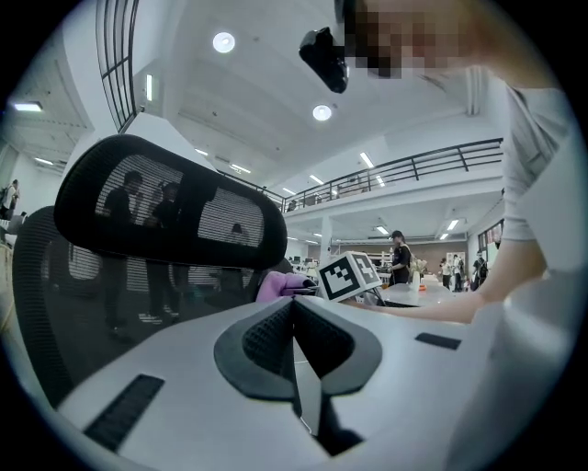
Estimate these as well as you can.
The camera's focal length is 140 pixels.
Range to the point at <350, 160> (cm)? 546.8
Report the depth value at the point at <297, 222>. (Unit: cm) 535.8
How far away does the point at <349, 273> sit from the point where this was shot (cm)? 17.8
the depth at the point at <269, 252> (cm)? 24.6
Depth estimate for the point at <237, 186>, please. (Unit: cm) 23.0
Would you say the point at <196, 172> sits under 8 cm away from the camera? (Y/N) N
Would you say the point at <207, 217> lies more than 9 cm from where the camera is? (Y/N) Y
